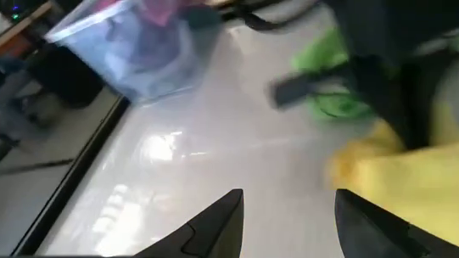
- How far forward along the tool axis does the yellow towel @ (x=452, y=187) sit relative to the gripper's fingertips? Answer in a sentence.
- Measured along the approach axis, the fingertips are short of the yellow towel @ (x=452, y=187) by 0.06m.
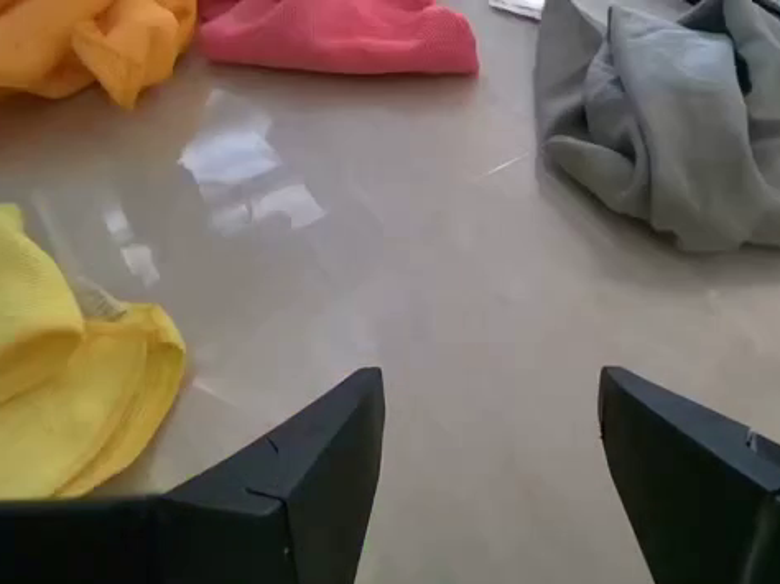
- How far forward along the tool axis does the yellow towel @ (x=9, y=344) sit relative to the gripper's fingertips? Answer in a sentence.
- Measured along the approach axis, the fingertips are short of the yellow towel @ (x=9, y=344) by 0.06m.
